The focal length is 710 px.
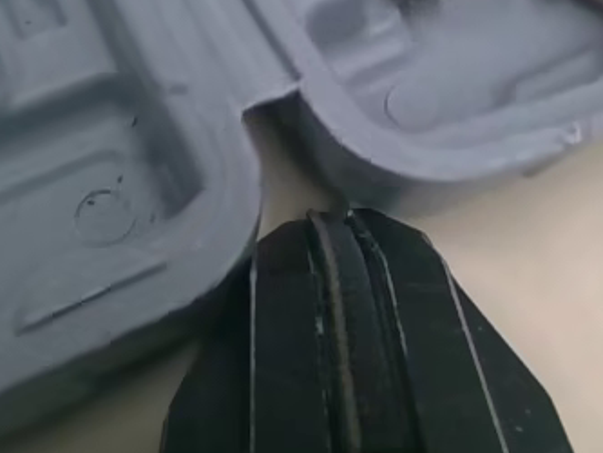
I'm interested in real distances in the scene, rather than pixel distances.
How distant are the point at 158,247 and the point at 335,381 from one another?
2.4 centimetres

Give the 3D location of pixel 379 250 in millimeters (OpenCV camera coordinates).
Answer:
(8, 3, 79)

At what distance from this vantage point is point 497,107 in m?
0.10

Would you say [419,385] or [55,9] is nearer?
[419,385]

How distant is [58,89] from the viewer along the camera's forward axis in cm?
9.3

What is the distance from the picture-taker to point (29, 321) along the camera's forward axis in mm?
74

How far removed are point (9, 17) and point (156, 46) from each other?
0.03 meters

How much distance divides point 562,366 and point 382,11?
2.21 inches

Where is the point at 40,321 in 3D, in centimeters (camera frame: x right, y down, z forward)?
(-2.7, 1.0, 7.3)

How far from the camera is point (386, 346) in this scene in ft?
0.22

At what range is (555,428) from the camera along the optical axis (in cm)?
6.4

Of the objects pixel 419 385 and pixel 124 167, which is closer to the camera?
pixel 419 385

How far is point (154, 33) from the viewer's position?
0.285 feet

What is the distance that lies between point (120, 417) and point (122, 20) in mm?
49

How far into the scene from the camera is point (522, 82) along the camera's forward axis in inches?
4.07

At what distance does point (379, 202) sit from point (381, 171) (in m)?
0.01

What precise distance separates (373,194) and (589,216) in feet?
0.13

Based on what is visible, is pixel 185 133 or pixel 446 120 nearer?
pixel 185 133

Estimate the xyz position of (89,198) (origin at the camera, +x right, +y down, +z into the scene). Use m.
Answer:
(-0.028, -0.004, 0.092)

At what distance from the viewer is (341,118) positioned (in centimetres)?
8.4

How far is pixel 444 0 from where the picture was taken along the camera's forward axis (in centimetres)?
10.9
